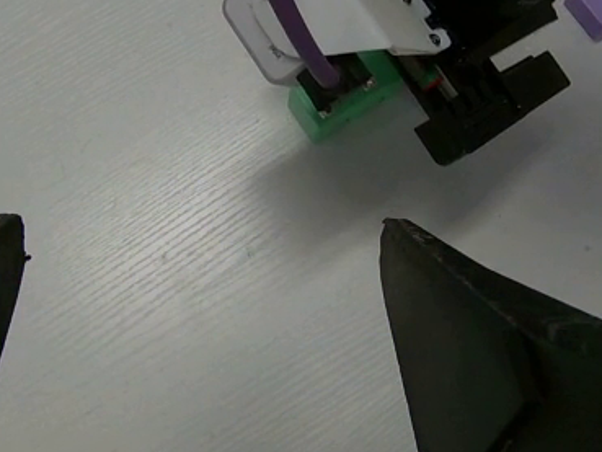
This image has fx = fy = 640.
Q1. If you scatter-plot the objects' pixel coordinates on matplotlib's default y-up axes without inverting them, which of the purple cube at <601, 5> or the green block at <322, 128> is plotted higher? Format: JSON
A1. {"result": "the green block"}

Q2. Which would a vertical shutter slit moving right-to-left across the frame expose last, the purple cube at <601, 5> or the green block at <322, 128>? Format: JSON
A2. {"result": "the green block"}

